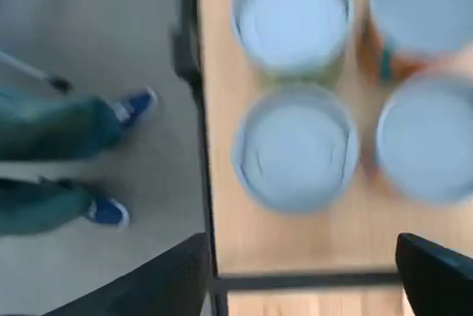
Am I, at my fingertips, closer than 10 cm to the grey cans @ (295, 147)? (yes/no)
Yes
